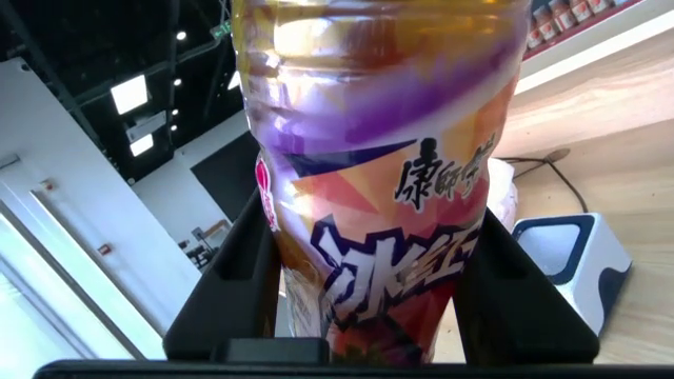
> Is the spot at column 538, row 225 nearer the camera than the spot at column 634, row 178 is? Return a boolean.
true
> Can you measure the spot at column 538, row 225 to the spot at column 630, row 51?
Around 13.2 inches, point to point.
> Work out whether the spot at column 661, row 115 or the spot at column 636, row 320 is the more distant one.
Farther: the spot at column 661, row 115
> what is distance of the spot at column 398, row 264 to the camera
Looks like 3.1 inches.
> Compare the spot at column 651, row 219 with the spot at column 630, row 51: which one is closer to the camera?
The spot at column 651, row 219 is nearer the lens.
